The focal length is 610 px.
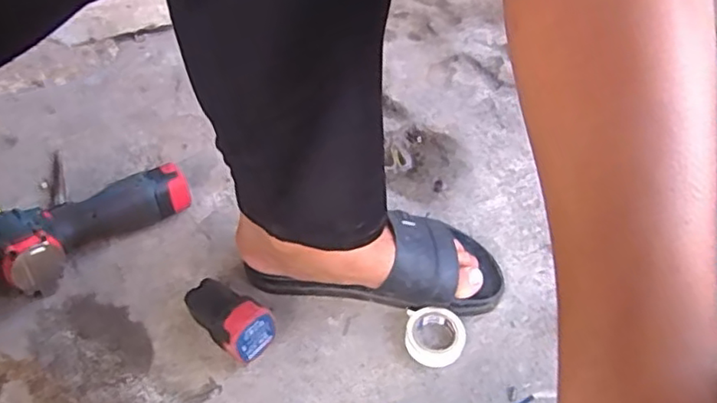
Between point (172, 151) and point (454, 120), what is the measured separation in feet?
1.24

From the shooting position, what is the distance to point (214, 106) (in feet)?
1.34

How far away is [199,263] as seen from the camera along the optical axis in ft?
2.22

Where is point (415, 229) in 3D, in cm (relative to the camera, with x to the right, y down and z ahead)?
(5.9, 2.9, 63.2)

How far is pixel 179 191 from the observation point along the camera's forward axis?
2.280 ft

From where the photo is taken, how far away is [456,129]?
82.7cm

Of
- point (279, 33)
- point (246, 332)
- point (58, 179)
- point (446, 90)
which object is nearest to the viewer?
point (279, 33)

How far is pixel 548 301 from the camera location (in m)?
0.66

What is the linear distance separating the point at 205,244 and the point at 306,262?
169mm

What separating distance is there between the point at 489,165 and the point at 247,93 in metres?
0.48

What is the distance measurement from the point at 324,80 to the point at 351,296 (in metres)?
0.32

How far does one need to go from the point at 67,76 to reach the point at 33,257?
1.197ft

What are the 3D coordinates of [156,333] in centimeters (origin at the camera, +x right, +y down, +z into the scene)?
(-20.3, 13.3, 61.5)

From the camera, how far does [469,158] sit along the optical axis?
2.606 ft

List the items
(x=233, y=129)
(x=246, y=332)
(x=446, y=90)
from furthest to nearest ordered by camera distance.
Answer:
1. (x=446, y=90)
2. (x=246, y=332)
3. (x=233, y=129)

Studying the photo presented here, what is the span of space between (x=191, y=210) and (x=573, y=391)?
0.57 metres

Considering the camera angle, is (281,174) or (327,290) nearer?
(281,174)

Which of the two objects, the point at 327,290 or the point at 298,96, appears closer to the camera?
the point at 298,96

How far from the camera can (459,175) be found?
77.5 centimetres

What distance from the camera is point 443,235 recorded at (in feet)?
2.14

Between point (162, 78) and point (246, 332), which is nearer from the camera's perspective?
point (246, 332)

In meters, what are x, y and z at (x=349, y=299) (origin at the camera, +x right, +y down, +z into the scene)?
(-0.009, 0.103, 0.643)

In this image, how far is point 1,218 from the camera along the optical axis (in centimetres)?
62.7
